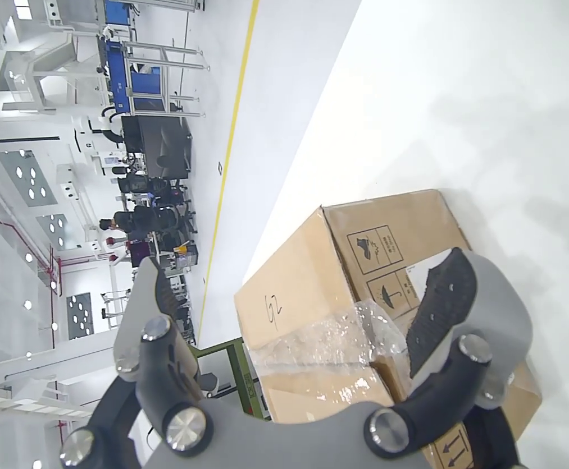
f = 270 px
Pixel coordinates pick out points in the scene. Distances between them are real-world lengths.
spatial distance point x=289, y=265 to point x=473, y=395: 8.6 inches
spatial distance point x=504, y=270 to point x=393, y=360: 6.4 inches
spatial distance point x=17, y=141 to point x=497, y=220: 260.8 inches
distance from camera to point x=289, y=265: 10.7 inches
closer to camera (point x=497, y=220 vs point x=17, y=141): point x=497, y=220
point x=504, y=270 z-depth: 9.5 inches
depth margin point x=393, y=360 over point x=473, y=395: 4.6 inches
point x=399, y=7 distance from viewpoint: 11.1 inches
